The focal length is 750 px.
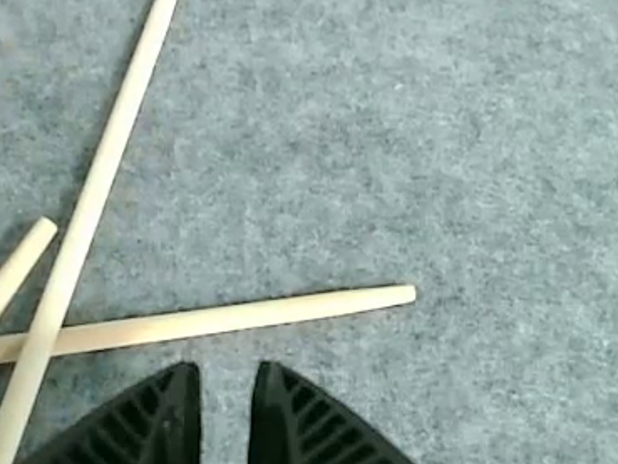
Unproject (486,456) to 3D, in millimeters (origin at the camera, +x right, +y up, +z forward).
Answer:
(40, -51, 175)

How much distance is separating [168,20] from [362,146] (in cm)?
6.1

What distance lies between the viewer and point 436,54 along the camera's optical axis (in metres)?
0.222

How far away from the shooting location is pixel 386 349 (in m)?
0.178

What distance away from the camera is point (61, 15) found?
189 mm

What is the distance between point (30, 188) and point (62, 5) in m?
0.053

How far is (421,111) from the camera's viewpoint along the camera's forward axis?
212mm

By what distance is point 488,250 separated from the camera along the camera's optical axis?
0.651 ft

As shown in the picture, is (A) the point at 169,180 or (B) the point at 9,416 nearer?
(B) the point at 9,416

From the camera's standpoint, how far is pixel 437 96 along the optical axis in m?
0.216

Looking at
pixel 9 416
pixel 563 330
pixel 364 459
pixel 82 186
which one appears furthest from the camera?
pixel 563 330

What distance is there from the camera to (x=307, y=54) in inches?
8.20

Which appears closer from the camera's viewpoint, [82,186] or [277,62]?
[82,186]

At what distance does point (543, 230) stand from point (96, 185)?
11.7 centimetres

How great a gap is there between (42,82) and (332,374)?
0.098 metres

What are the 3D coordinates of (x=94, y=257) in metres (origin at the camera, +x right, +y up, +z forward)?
(-0.048, -0.006, 0.166)

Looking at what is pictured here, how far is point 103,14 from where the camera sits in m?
0.193

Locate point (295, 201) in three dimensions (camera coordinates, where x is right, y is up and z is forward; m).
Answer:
(-0.003, 0.007, 0.188)

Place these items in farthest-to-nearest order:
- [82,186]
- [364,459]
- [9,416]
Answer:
[82,186] → [9,416] → [364,459]

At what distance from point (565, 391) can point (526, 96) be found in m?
0.086

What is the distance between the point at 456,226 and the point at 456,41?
0.062m

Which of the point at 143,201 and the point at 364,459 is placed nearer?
the point at 364,459

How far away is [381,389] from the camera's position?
17.4 cm
